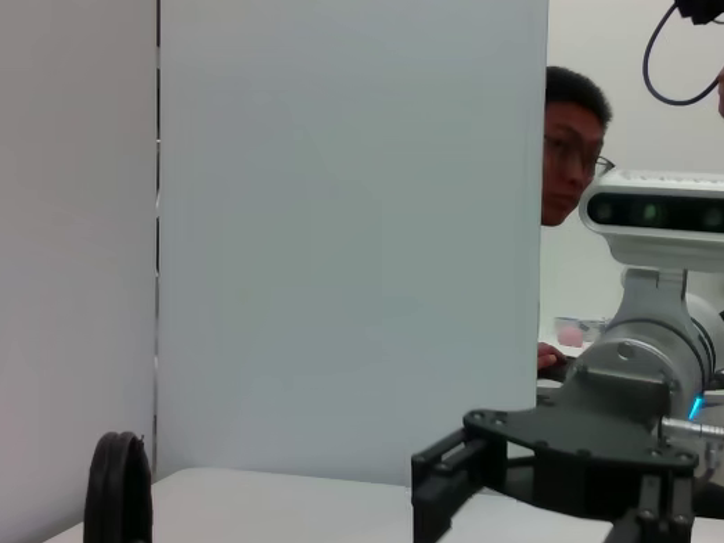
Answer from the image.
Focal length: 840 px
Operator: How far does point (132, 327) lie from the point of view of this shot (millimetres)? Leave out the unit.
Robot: 839
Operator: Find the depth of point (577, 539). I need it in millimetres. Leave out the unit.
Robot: 687
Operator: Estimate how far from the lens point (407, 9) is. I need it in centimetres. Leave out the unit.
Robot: 81.0
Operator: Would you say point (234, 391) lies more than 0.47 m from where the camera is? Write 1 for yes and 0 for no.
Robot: 1
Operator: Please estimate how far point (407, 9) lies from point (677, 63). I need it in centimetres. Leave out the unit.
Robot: 174.9
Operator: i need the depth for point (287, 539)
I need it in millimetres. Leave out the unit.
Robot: 689
